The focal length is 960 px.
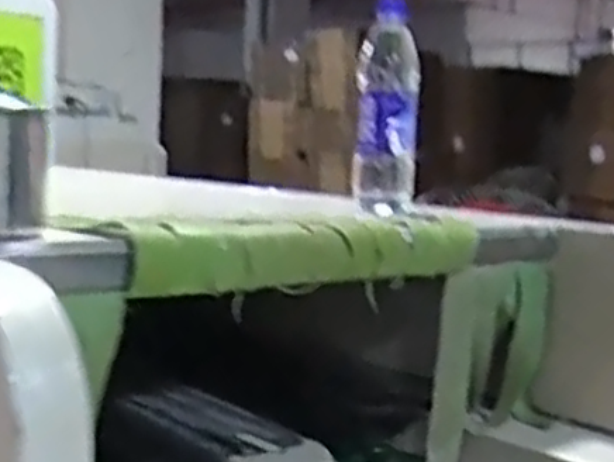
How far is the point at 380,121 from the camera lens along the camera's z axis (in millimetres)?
1067

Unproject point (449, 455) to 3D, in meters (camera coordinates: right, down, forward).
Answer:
(0.144, 0.227, 0.971)

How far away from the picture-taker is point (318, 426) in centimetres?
101.6

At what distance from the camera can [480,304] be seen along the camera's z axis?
937 mm

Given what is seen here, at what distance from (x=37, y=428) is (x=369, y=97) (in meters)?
0.677

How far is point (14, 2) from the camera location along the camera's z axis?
214.3 centimetres

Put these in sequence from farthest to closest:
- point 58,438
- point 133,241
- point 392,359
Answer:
point 392,359
point 133,241
point 58,438

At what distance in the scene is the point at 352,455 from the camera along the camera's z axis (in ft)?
3.245

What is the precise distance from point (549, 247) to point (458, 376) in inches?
6.67

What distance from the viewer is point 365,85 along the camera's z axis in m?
1.070

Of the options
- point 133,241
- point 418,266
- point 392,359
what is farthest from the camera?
point 392,359

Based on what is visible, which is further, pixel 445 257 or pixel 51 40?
pixel 51 40

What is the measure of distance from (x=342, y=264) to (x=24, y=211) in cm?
26.5

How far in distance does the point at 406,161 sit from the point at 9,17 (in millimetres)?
1409

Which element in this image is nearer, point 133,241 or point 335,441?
point 133,241

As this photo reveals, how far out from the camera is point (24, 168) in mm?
649

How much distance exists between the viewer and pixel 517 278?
0.964 metres

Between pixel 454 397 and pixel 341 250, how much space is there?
25.2 cm

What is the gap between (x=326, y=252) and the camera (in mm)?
780

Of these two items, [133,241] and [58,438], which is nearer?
[58,438]

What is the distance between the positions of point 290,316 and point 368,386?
0.491 feet

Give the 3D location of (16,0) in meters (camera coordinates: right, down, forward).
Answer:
(-0.649, -0.514, 2.150)

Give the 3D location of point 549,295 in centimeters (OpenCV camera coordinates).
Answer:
(25.7, 6.8, 103.1)
